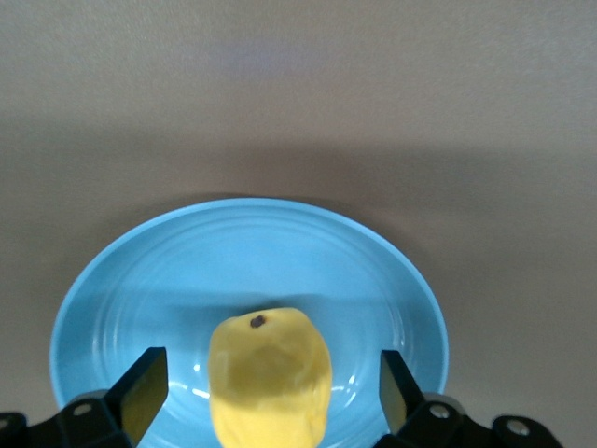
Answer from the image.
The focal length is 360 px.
1. Relative to the claw's center line in the wrist camera, how far up or down is the yellow potato near 269,374?
down 3 mm
2. How far ahead along the tool axis is the light-blue plate near 187,271 from the TCP?
24 mm
3. State the lateral offset of the light-blue plate near 187,271 with respect to the gripper tips.
left 46 mm
4. Relative to the gripper, how far over to the left or right is the yellow potato near 269,374?
left 3 mm
5. wrist view, how much up or down to line the jaws with the light-blue plate near 187,271?
up 34 mm
